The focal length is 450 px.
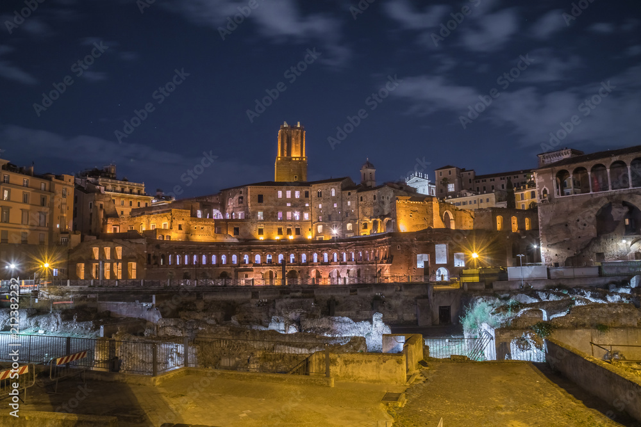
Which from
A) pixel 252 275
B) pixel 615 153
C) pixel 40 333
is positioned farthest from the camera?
pixel 252 275

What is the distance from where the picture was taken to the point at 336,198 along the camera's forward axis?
257ft

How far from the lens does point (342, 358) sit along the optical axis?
12.4 m

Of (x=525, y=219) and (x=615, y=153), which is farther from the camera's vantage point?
(x=525, y=219)

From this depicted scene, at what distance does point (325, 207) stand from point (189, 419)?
69.8 m

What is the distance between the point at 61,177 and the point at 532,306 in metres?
62.6

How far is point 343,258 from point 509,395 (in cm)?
5248

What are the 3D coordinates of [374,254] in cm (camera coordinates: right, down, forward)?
(714, 541, 5903)

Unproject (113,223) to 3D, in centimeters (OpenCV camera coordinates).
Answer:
(-3438, 160, 7450)

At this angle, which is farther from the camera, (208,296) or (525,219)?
(525,219)

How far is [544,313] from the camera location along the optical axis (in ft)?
85.1

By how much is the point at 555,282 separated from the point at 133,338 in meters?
31.9

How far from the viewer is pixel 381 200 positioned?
7131 centimetres

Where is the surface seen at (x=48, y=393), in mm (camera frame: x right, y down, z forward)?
(-6986, 4624, 11500)

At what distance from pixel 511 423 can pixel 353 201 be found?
6661 centimetres

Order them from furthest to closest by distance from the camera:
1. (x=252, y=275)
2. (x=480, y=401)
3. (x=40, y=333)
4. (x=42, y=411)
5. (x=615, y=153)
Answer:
(x=252, y=275), (x=615, y=153), (x=40, y=333), (x=480, y=401), (x=42, y=411)

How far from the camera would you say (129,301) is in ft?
123

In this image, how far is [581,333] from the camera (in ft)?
59.6

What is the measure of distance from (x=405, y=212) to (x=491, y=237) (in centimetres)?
1327

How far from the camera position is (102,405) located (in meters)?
10.4

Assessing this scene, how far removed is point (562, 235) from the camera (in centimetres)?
5181

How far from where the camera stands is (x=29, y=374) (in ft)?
40.8

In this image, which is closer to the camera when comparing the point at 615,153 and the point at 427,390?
the point at 427,390
